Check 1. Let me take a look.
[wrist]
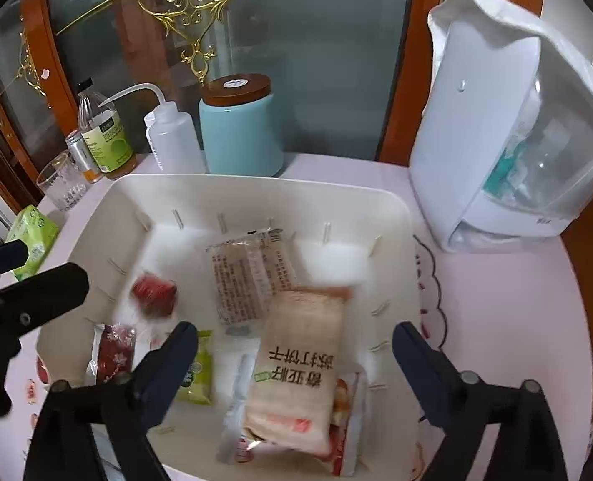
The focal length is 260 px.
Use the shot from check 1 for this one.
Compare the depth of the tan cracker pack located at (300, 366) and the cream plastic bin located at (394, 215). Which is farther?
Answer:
cream plastic bin
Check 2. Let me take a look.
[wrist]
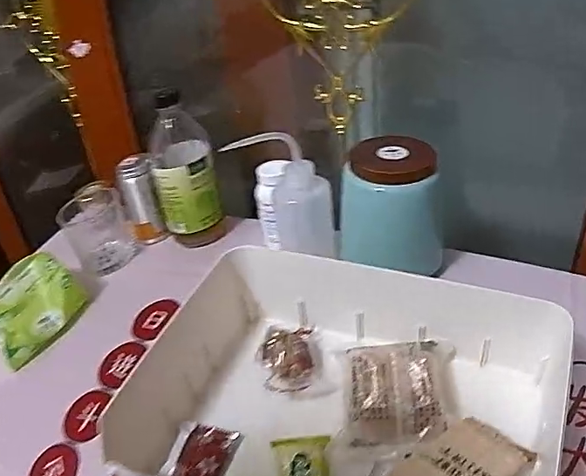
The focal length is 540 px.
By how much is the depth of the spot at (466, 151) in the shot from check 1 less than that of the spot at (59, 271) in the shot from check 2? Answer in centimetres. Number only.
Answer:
39.2
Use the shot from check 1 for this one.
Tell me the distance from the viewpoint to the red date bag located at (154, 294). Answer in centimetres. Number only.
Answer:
20.1
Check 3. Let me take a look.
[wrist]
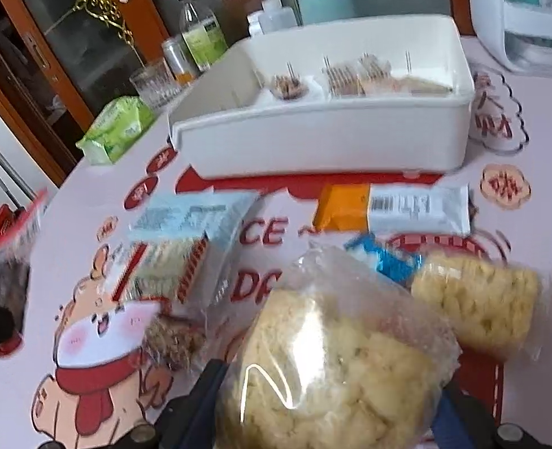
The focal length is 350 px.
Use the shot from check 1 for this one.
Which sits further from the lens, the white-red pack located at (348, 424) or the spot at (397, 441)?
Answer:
white-red pack located at (348, 424)
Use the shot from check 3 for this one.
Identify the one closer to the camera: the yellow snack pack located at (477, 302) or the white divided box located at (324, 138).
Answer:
yellow snack pack
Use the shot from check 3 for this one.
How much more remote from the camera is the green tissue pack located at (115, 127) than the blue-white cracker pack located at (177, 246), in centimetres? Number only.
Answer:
29.1
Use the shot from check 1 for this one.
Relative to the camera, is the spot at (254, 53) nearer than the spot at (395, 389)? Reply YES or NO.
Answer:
NO
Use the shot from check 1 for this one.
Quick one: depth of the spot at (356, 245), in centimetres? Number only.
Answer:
27.6
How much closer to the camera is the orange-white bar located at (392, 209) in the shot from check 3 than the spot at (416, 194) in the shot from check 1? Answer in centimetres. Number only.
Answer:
6.1
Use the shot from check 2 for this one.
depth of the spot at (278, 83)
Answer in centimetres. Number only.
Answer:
62.0
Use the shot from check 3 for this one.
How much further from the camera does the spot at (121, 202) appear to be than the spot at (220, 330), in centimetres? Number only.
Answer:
19.2
